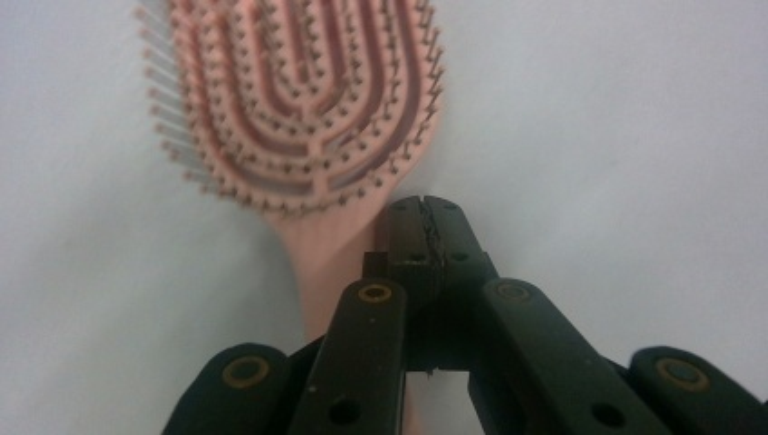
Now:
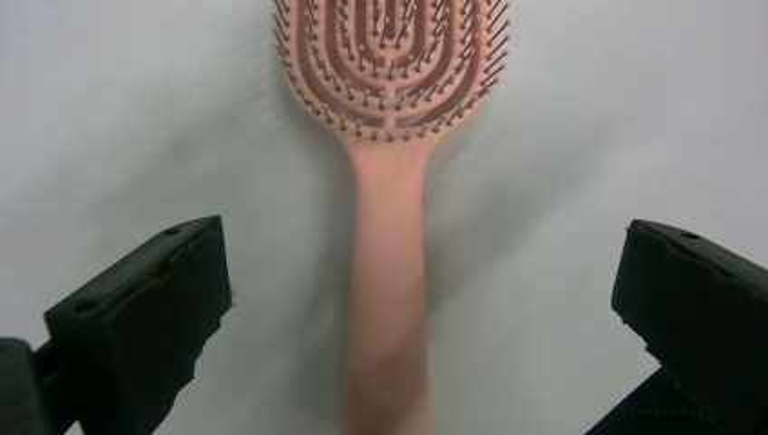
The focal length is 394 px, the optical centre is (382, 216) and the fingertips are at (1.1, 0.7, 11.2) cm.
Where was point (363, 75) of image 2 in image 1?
[278, 135]
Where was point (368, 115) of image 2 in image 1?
[292, 183]
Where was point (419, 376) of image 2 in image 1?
out of view
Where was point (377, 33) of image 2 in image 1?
[287, 80]
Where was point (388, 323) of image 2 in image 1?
out of view
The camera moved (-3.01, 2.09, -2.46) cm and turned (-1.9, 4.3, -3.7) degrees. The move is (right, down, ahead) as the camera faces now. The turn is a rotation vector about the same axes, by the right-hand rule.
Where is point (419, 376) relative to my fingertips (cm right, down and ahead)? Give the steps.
In image 1: out of view, so can't triangulate
Depth ≈ 10.1 cm
Right of the camera = (x - centre x) · depth / focal length = (419 - 382) · 10.1 / 394 = 0.9 cm
Down from the camera = (y - centre y) · depth / focal length = (376 - 216) · 10.1 / 394 = 4.1 cm
Offset = (right, down, depth) - fingertips = (0.9, 4.1, 10.1) - (1.1, 0.7, 11.2) = (-0.2, 3.4, -1.1) cm
Between the fingers? no
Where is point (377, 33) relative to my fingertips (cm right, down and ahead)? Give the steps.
In image 1: (287, 80)
Lens distortion: small
Corrected for the turn = (287, 80) rotated by (1.9, -4.3, 3.7) degrees = (263, 55)
Shift in x = 263 - 377 = -114 px
Pixels from centre = 263 - 382 = -119 px
Depth = (focal length · move right - pixels from centre · move ahead) / shift = (394 · (-3.01) - (-119) · (-2.46)) / (-114) = (-1185.94 - 292.74) / (-114) = -1478.68 / (-114) = 13.0 cm
Right of the camera = (x - centre x) · depth / focal length = (377 - 382) · 13.0 / 394 = -0.2 cm
Down from the camera = (y - centre y) · depth / focal length = (33 - 216) · 13.0 / 394 = -6.0 cm
Offset = (right, down, depth) - fingertips = (-0.2, -6.0, 13.0) - (1.1, 0.7, 11.2) = (-1.3, -6.7, 1.8) cm
Between the fingers? no
